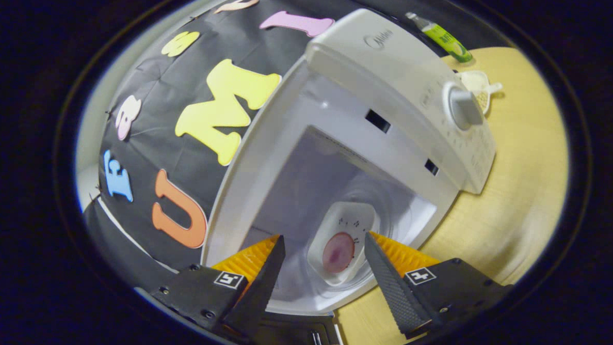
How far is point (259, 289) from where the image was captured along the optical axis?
66mm

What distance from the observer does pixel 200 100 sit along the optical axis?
1.421 ft

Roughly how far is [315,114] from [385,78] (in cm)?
5.2

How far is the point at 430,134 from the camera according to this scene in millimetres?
93

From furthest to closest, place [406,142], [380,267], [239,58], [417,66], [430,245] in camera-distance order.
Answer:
1. [239,58]
2. [430,245]
3. [406,142]
4. [380,267]
5. [417,66]

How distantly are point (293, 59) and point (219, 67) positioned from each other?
27.1 cm

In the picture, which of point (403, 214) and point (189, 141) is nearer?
point (403, 214)

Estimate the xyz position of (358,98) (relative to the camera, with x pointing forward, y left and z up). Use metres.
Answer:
(0.100, -0.035, 0.058)

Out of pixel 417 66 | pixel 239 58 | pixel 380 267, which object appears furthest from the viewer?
pixel 239 58

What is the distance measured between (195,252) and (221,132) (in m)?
0.577

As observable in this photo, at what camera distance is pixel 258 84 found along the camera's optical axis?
1.439ft

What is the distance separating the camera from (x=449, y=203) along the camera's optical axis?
14.7cm

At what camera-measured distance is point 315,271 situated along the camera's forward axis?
0.274 metres

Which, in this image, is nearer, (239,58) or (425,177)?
(425,177)

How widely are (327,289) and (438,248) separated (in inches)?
7.83

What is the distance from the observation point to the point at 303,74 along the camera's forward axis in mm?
90

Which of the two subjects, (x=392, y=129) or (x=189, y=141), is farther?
(x=189, y=141)

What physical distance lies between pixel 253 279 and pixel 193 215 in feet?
1.894

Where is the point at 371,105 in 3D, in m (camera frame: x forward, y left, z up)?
(0.100, -0.045, 0.054)

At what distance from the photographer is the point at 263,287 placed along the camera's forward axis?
73 mm

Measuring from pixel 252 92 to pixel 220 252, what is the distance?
1.632 feet

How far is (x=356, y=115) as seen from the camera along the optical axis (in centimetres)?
10.5

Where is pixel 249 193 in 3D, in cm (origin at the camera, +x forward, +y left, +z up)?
(11.1, 4.0, -1.7)
